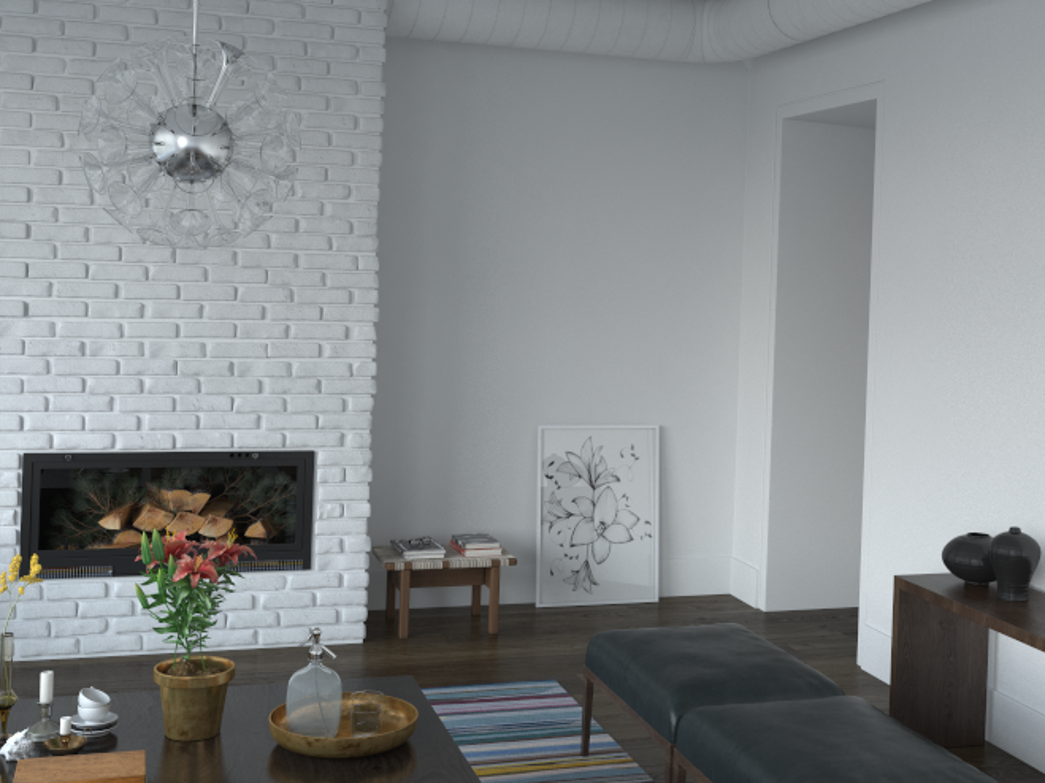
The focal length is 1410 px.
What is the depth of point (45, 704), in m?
3.589
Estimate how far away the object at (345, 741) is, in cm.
368.1
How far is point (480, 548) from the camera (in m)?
6.524
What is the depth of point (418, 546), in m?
6.428
